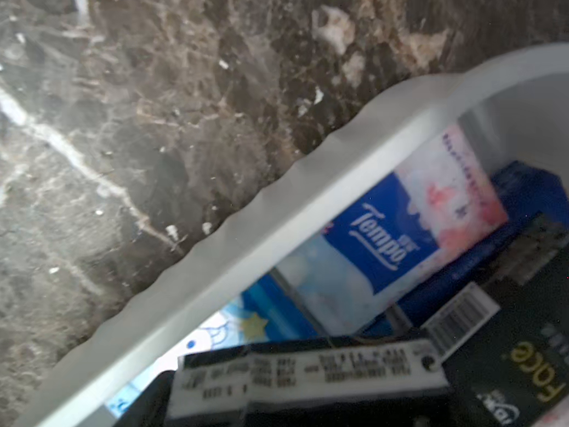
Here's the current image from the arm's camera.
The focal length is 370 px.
Q1. To drop the white-and-pink Tempo pack seen at (396, 234) out of the shot soonest, which way should the camera pan, left or right?
A1. left

Q2. If the white label strip seen at (305, 377) should be pushed away from the black Face pack seen at (544, 348), do the fingers go on its left or right side in the camera image?
A2. right

Q3. A list of the two items meant to run from left to right was accidentally written right to left. Which item heads that mistaken list, the black Face pack seen at (544, 348) or the white-and-pink Tempo pack seen at (396, 234)?
A3. the black Face pack

Q4. With one ping from a sonar on the camera, would it pick up the echo off the dark blue pack seen at (527, 189) after the one off the white label strip seen at (305, 377)?
A4. yes

Q5. The dark blue pack seen at (527, 189) would vanish from the frame earliest under a pan in which direction, left or right?
A5. left

